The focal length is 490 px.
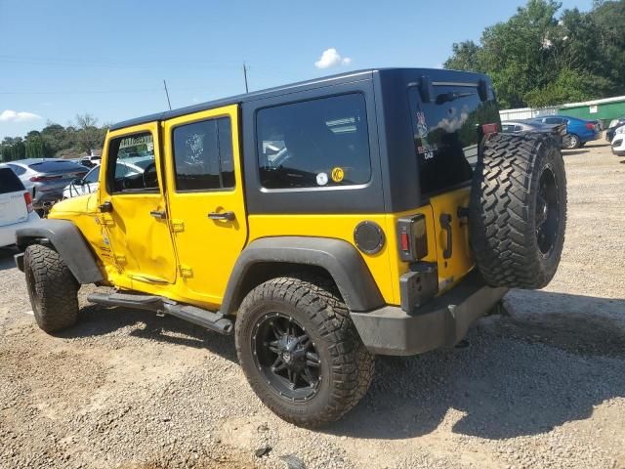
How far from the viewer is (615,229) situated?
689cm

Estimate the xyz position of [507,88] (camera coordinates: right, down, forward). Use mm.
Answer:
(19853, -14877, 49969)

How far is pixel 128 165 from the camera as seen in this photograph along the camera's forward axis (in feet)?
13.4

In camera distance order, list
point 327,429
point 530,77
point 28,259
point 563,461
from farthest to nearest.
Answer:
1. point 530,77
2. point 28,259
3. point 327,429
4. point 563,461

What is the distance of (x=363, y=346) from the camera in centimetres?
279

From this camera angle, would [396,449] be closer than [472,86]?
Yes

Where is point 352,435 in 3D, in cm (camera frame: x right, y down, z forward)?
(24, 119, 291)

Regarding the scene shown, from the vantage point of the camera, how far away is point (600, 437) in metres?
2.69

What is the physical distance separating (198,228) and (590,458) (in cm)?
270

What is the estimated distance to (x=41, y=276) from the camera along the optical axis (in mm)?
4566

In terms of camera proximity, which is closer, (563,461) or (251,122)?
(563,461)

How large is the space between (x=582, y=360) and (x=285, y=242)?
2339mm

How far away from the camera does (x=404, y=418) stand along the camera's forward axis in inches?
119

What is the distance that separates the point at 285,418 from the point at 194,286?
1216mm

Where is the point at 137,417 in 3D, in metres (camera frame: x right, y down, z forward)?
(-1.18, 1.23, 3.29)

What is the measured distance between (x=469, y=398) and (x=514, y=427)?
1.22 ft

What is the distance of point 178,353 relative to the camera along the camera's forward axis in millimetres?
4227

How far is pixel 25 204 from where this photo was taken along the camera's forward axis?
27.3ft

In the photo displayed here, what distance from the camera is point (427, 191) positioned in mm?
2691

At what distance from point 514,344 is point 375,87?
7.91 ft

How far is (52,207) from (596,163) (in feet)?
47.7

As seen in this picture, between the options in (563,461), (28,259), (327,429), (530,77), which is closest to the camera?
(563,461)

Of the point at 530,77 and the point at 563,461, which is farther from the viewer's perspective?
the point at 530,77
